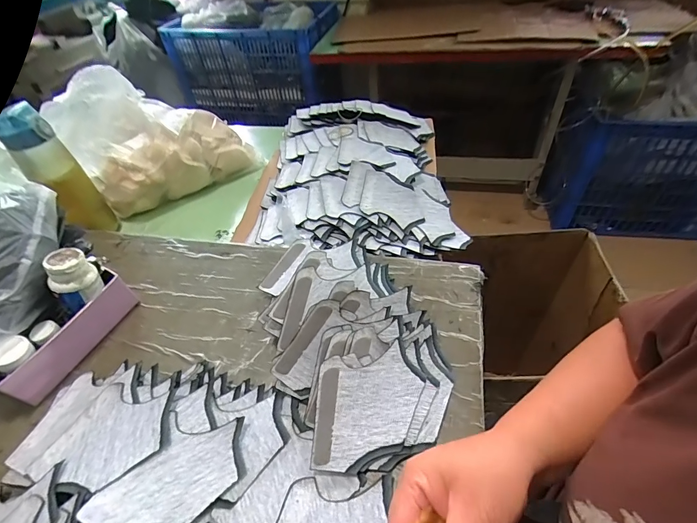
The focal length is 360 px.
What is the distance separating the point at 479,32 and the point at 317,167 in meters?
0.902

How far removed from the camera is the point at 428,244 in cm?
58.0

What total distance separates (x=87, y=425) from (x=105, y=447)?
0.132ft

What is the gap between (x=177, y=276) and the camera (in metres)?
0.537

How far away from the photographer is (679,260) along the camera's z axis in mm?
1540

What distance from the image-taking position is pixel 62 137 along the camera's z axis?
2.122 ft

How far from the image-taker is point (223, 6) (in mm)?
1428

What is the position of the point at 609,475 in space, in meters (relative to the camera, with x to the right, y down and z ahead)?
(0.163, 0.134, 0.226)

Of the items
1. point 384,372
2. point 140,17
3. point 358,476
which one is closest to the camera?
point 358,476

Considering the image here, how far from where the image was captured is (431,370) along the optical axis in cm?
39.2

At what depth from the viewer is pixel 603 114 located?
1.252 m

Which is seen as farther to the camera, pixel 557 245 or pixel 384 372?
pixel 557 245

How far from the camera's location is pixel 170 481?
338 millimetres

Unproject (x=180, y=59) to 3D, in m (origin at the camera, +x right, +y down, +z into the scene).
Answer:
(-0.657, -0.791, 1.411)

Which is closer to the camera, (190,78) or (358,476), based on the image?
(358,476)

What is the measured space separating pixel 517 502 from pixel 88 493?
14.38 inches

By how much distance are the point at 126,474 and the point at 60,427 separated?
11.2 cm

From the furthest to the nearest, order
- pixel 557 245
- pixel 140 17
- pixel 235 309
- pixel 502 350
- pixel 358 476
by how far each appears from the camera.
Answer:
pixel 140 17
pixel 502 350
pixel 557 245
pixel 235 309
pixel 358 476

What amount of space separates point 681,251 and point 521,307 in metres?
1.139

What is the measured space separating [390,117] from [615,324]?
0.652 m

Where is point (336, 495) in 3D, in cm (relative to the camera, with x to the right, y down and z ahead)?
(-1.1, 21.6, 33.4)

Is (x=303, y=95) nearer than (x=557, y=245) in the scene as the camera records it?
No

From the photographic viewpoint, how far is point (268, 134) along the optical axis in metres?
0.939
